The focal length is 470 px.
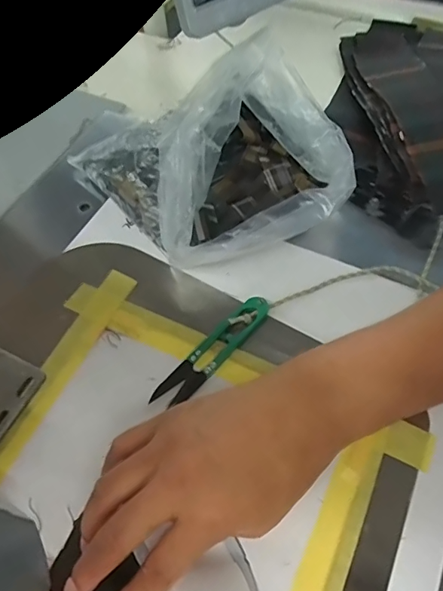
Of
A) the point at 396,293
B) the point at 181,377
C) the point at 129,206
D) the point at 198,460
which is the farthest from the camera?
the point at 129,206

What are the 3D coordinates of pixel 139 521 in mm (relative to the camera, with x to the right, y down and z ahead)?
(-40, 111, 229)

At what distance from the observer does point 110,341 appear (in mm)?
340

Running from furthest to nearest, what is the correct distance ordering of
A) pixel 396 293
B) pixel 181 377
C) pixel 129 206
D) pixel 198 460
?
pixel 129 206 → pixel 396 293 → pixel 181 377 → pixel 198 460

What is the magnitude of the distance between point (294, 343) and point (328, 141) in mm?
160

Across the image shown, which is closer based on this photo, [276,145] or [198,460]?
[198,460]

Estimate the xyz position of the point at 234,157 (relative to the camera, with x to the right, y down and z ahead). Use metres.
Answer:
(0.012, -0.123, 0.417)

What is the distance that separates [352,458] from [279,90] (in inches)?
10.89

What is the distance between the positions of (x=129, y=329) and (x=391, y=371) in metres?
0.18

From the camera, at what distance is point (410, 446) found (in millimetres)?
287

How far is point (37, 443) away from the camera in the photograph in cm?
30.3

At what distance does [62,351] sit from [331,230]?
24.9cm

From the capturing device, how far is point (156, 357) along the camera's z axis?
332mm

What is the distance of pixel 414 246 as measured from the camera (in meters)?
0.40

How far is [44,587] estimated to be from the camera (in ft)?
0.53

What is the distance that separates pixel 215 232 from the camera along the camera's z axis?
373mm

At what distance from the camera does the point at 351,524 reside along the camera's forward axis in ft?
0.88

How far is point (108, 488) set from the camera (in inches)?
9.54

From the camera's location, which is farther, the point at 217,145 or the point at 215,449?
the point at 217,145

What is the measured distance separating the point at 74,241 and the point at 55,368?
11.4cm

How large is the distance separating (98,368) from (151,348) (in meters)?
0.04

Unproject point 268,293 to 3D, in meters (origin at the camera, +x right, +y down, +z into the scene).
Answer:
(0.036, -0.001, 0.353)

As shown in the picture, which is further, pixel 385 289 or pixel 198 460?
pixel 385 289
